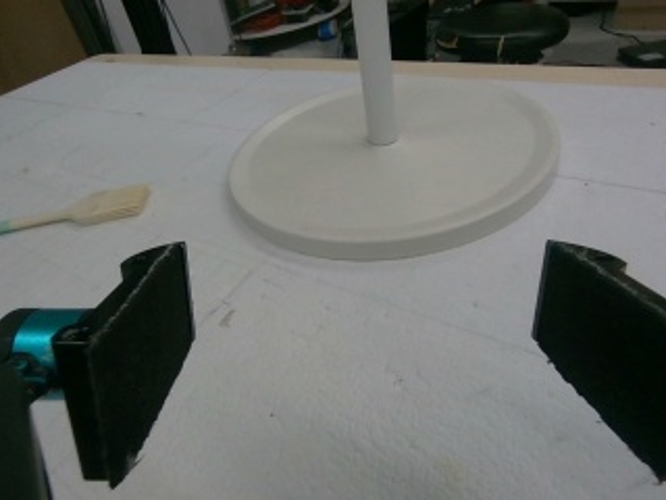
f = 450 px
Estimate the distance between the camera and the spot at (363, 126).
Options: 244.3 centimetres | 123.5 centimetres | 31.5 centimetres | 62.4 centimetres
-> 31.5 centimetres
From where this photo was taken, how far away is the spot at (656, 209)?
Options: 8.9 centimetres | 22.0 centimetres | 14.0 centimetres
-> 22.0 centimetres
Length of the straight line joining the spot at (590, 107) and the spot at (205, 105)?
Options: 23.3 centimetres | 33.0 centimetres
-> 33.0 centimetres
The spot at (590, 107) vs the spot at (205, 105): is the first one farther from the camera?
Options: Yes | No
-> No
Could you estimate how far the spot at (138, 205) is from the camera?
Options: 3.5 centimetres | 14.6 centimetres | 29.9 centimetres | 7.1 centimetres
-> 29.9 centimetres
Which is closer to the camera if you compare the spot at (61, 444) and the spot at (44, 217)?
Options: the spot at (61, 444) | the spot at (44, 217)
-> the spot at (61, 444)
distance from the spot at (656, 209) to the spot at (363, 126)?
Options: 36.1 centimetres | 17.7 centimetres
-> 17.7 centimetres
